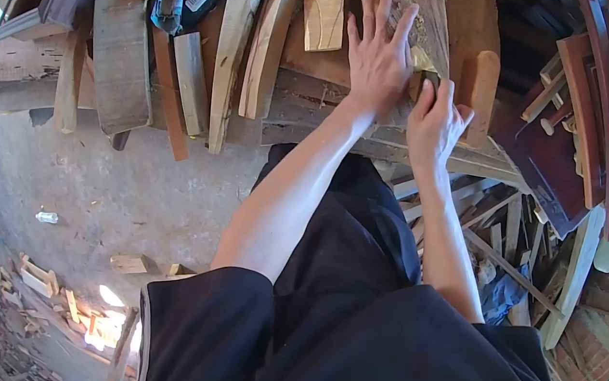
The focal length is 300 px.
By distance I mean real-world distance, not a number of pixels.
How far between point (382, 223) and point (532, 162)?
41.4 centimetres

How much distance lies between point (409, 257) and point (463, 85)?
0.346 meters

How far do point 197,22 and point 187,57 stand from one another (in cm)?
6.4

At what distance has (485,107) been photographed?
0.442 m

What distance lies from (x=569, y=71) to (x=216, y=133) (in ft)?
2.239

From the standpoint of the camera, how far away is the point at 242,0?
1.272ft

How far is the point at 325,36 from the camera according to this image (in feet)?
1.379

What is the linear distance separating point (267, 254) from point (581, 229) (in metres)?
1.519

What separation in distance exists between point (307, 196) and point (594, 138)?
60.2 centimetres

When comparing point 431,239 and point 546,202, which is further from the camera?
point 546,202

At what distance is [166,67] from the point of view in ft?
1.444

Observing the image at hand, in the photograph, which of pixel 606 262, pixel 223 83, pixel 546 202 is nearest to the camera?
pixel 223 83

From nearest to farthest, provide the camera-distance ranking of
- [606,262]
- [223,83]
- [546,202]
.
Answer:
[223,83], [546,202], [606,262]

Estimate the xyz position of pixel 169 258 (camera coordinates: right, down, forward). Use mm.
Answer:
(-882, 415, 1722)

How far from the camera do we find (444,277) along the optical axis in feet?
1.287

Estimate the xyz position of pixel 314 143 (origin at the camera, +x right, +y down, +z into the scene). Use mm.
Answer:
(12, -59, 373)

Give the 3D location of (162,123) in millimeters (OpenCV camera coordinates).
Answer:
(-272, -124, 501)

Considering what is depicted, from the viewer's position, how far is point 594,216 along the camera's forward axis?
861 mm

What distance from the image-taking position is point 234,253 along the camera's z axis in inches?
12.03

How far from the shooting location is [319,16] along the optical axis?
41.2 cm

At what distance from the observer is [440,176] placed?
40.1 cm

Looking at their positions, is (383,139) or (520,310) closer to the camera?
(383,139)

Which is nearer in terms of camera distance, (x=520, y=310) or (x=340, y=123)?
(x=340, y=123)
